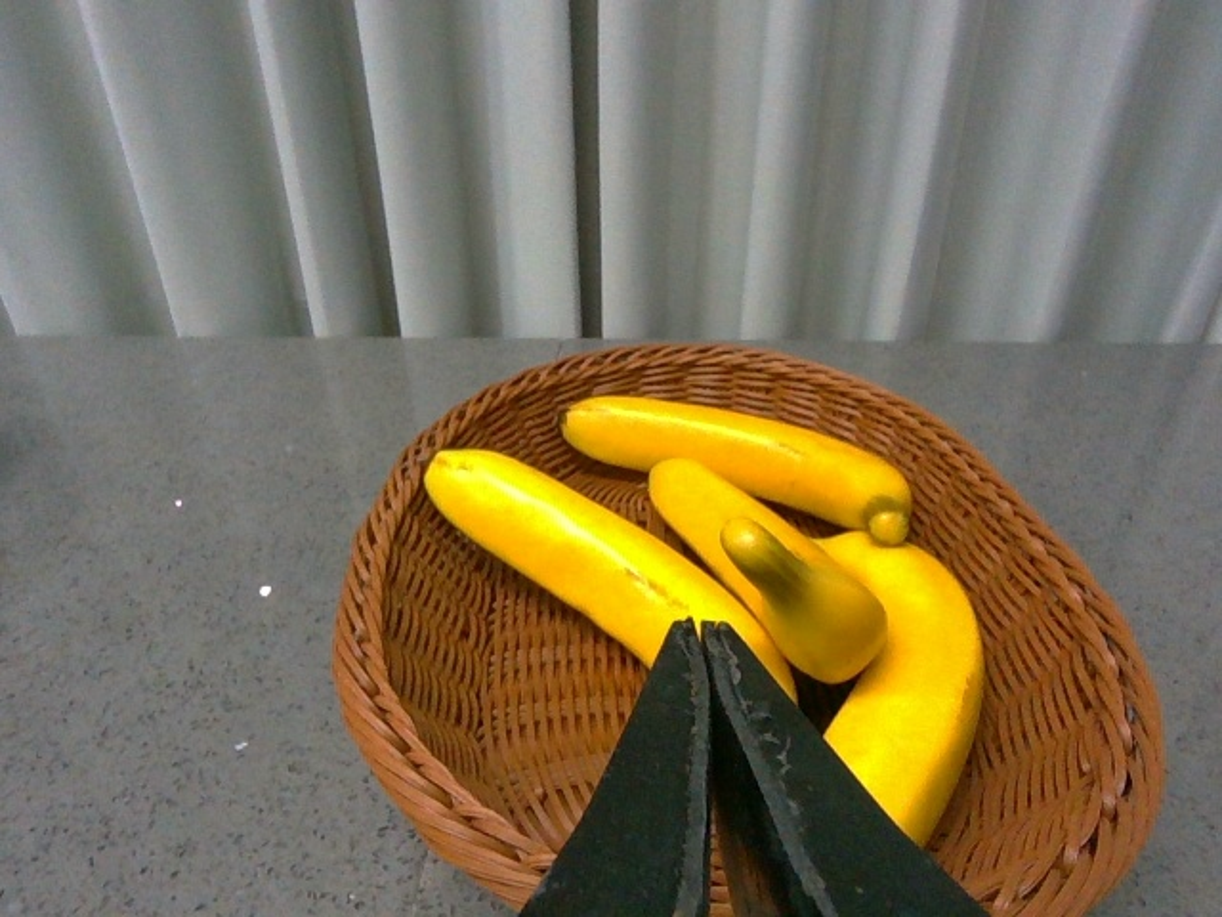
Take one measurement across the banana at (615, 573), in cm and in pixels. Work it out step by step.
True size ≈ 4.0 cm
Endpoints: (586, 615), (646, 531)
Apparent size = √((646 − 586)² + (615 − 531)²) = 103 px
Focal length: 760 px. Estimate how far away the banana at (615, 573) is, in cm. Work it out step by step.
Distance = focal length × true size ÷ apparent size = 760 × 4.0 ÷ 103 = 29.5 cm
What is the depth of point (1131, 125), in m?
0.566
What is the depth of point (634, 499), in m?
0.395
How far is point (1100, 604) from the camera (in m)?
0.246
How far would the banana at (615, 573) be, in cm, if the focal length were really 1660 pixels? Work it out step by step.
Distance = focal length × true size ÷ apparent size = 1660 × 4.0 ÷ 103 = 64.5 cm
